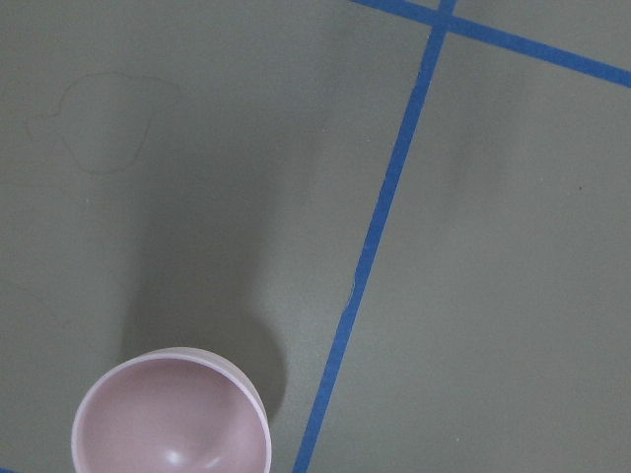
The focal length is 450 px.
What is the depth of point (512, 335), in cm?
32.5
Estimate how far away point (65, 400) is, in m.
0.331
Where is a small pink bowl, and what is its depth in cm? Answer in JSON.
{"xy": [169, 418], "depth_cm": 32.3}
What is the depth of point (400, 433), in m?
0.332
